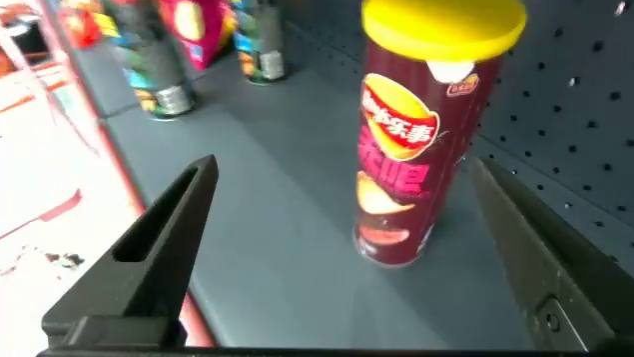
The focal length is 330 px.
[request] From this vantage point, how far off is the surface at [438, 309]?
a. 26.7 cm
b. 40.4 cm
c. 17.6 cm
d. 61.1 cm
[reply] a
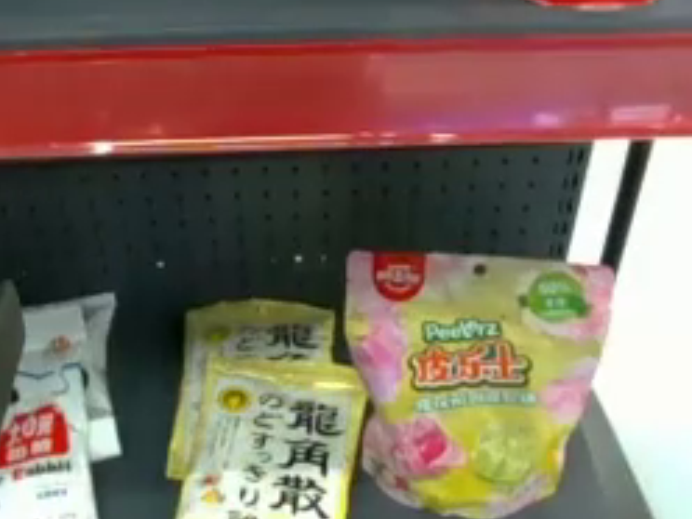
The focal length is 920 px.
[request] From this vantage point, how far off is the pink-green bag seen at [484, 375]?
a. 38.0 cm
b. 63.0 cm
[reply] b
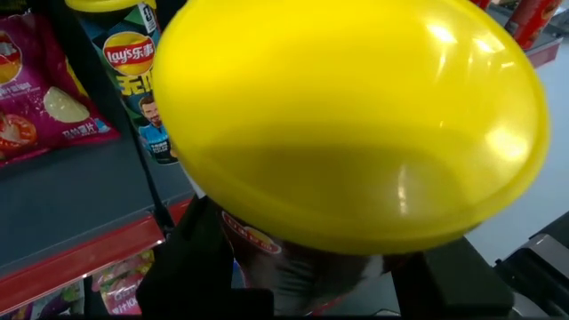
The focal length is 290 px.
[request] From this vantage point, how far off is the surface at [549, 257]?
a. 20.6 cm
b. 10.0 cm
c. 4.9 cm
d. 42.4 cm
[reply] d
